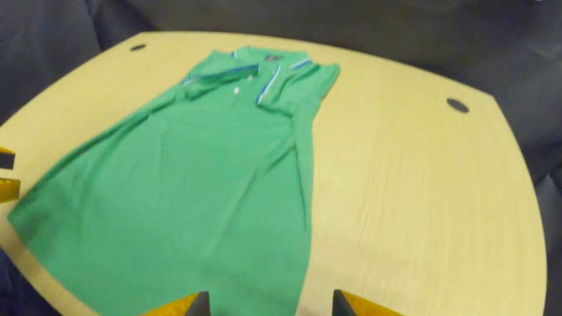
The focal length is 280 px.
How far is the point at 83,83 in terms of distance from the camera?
516 mm

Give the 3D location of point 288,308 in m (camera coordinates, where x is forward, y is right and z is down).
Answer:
(0.197, 0.008, 0.145)

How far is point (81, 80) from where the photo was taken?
1.743 ft

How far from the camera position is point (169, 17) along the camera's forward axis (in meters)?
0.70

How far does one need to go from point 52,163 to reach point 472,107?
32.05 inches

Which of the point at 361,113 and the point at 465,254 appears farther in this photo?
the point at 361,113

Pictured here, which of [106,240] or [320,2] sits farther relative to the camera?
[320,2]

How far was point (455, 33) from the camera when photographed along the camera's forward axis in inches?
18.68

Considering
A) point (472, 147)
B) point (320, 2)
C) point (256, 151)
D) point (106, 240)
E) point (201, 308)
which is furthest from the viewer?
point (320, 2)

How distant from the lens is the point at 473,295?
193 mm

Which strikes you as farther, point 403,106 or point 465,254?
point 403,106

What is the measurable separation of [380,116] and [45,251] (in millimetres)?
524

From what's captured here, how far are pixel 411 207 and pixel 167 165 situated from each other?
0.30 m

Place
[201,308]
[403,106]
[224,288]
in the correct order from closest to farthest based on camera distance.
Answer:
[201,308] < [224,288] < [403,106]

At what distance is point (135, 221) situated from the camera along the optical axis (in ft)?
0.82

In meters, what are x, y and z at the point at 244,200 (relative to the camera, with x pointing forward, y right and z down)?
(0.280, -0.039, 0.051)

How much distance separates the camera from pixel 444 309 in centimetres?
18.6

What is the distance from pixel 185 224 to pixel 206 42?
60.7 centimetres

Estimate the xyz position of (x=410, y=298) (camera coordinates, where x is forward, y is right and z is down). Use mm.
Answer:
(200, 126, 147)

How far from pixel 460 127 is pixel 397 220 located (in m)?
0.29

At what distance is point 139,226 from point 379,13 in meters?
0.68

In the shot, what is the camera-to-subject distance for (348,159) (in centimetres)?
33.5

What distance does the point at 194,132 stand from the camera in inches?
14.27
